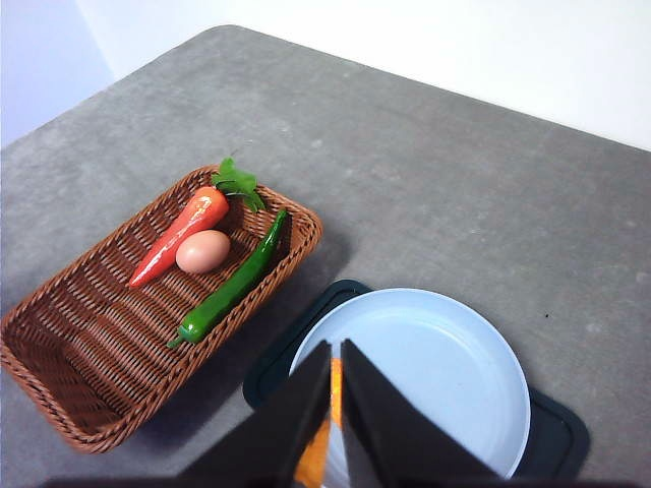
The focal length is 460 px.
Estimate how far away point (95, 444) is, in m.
0.350
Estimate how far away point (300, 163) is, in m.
0.635
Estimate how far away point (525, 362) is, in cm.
42.0
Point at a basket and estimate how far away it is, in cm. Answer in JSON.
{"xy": [61, 377], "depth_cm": 42.5}
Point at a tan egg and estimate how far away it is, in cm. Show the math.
Position in the image: (201, 251)
Endpoints: (184, 270), (222, 232)
Size in pixels = √((222 - 184)² + (270 - 232)²) = 54 px
Real size ≈ 5.7 cm
Depth = focal length × real size / size in pixels = 460 × 5.7 / 54 = 48.6 cm
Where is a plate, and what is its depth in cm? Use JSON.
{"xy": [437, 377], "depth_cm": 41.1}
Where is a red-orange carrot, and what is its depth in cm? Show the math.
Position in the image: (178, 239)
Endpoints: (143, 284), (220, 192)
Size in pixels = √((220 - 143)² + (284 - 192)²) = 120 px
Real size ≈ 13.0 cm
Depth = focal length × real size / size in pixels = 460 × 13.0 / 120 = 49.8 cm
